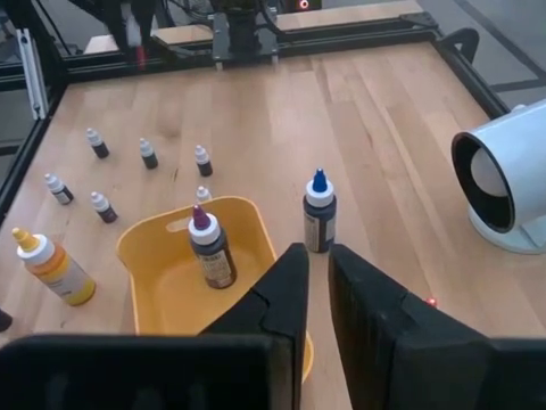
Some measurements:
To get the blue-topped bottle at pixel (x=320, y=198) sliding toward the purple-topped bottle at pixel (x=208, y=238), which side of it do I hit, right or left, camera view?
right
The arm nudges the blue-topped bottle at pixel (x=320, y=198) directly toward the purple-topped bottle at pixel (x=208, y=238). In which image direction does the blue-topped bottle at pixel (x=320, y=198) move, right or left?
left
